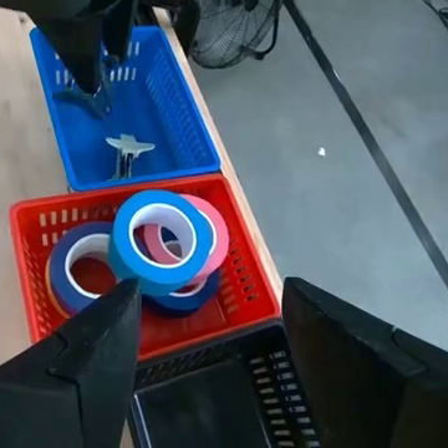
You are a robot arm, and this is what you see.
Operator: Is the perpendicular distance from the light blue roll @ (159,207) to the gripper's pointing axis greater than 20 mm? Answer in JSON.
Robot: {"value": true}
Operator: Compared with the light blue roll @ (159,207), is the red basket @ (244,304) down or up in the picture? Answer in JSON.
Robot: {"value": "down"}
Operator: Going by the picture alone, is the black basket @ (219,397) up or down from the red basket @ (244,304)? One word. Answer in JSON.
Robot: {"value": "down"}
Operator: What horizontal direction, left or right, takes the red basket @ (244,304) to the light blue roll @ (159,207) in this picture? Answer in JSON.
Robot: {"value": "left"}
